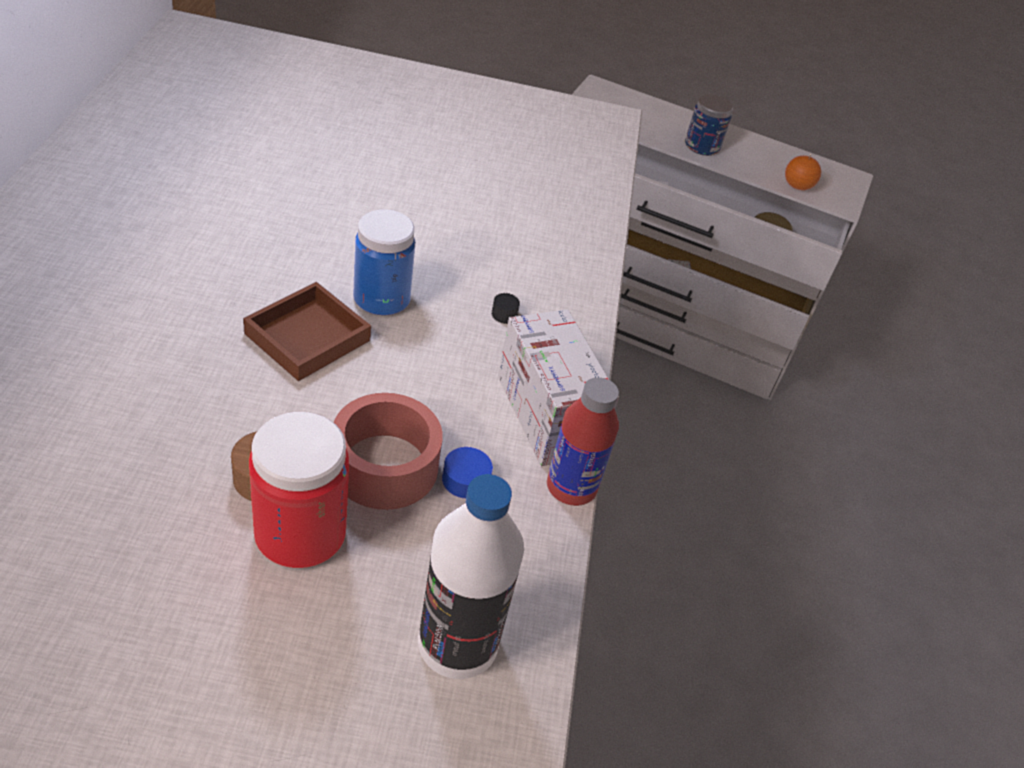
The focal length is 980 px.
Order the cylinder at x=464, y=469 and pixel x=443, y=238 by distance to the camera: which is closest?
the cylinder at x=464, y=469
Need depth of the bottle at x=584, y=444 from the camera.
854 millimetres
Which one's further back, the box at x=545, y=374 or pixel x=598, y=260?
pixel x=598, y=260
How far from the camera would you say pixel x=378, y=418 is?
921 millimetres
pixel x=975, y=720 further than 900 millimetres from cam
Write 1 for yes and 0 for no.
1
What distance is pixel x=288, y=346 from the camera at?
1000 millimetres
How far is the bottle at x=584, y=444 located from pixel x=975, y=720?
1427 millimetres
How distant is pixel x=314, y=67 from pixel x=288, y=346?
572 millimetres
